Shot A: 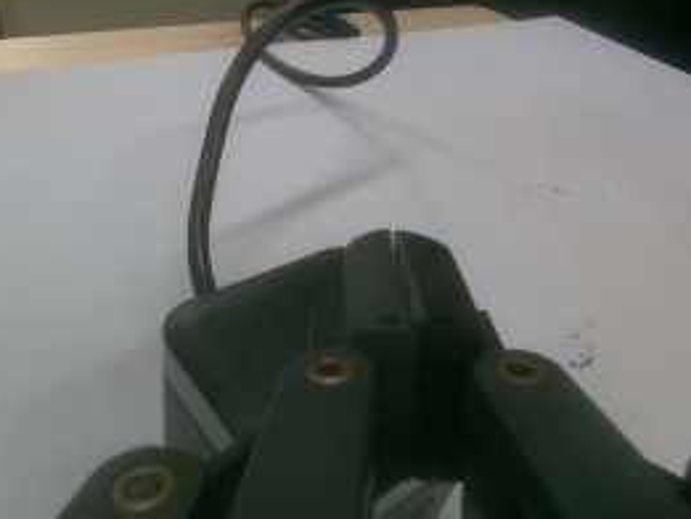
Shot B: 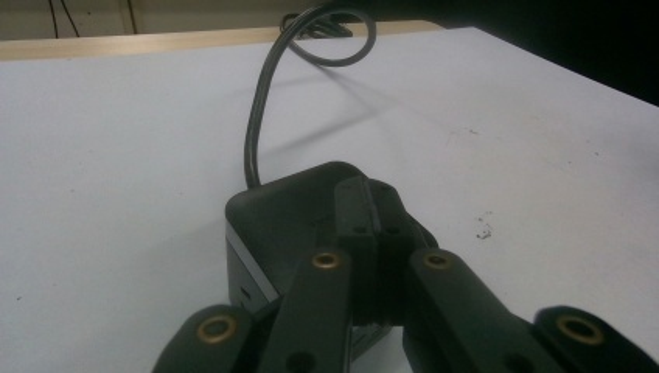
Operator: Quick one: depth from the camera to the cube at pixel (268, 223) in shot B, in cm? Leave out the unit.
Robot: 11.2
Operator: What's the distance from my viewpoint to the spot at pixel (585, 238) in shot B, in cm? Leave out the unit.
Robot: 22.5
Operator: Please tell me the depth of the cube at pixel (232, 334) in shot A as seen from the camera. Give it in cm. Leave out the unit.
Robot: 12.2
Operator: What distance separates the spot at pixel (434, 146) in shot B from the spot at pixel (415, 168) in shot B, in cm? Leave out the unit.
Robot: 3.9
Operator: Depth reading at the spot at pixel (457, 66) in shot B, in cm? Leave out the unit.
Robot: 42.8
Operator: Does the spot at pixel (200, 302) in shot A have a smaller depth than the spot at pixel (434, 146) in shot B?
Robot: Yes.
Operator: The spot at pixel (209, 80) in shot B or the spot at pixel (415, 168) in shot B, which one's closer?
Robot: spot at pixel (415, 168) in shot B
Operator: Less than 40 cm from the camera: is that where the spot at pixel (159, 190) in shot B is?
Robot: Yes.
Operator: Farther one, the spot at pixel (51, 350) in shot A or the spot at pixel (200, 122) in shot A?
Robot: spot at pixel (200, 122) in shot A
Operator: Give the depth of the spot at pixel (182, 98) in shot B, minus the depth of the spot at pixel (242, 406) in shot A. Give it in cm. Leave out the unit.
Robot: 15.5
